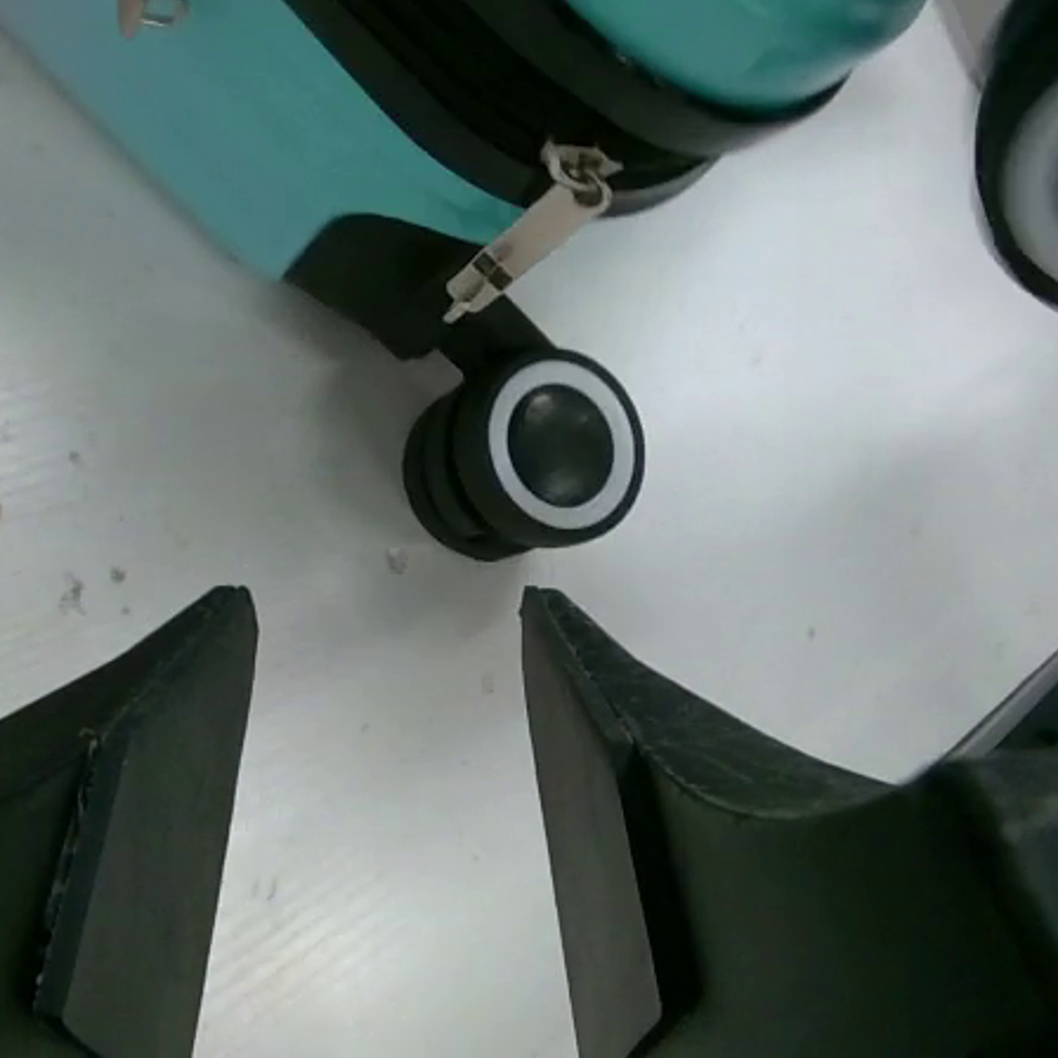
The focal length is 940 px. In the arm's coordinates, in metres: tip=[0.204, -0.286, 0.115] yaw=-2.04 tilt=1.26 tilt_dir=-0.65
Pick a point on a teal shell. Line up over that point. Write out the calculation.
Teal shell: at (301, 114)
Spot straight below the gripper: (202, 677)
Gap right in the image ≈ -0.008 m, ignoring height (the point only appears right of the landing spot because of the viewpoint)
Gap up in the image ≈ 0.113 m
Image right, in the arm's axes = (cos(yaw), sin(yaw)) = (cos(-2.04), sin(-2.04)) = (-0.452, -0.892)
Image up, in the arm's axes = (-sin(yaw), cos(yaw)) = (0.892, -0.452)
Move = gap right × image right + gap up × image up = -0.008 × (-0.452, -0.892) + 0.113 × (0.892, -0.452) = (0.104, -0.044) m
Target = tip + move = (0.204, -0.286) + (0.104, -0.044) = (0.308, -0.330) m
Length of the move = √(0.104² + (-0.044)²) = 0.113 m
Lined up before moving (within 0.02 m)? 0.113 ≥ 0.02, so no
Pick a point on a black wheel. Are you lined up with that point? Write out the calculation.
Black wheel: at (549, 447)
Spot straight below the gripper: (202, 677)
Gap right in the image ≈ 0.079 m
Gap up in the image ≈ 0.061 m
Image right, in the arm's axes = (cos(yaw), sin(yaw)) = (cos(-2.04), sin(-2.04)) = (-0.452, -0.892)
Image up, in the arm's axes = (-sin(yaw), cos(yaw)) = (0.892, -0.452)
Move = gap right × image right + gap up × image up = 0.079 × (-0.452, -0.892) + 0.061 × (0.892, -0.452) = (0.019, -0.098) m
Target = tip + move = (0.204, -0.286) + (0.019, -0.098) = (0.223, -0.384) m
Length of the move = √(0.019² + (-0.098)²) = 0.100 m
Lined up (within 0.02 m)? 0.100 ≥ 0.02, so no
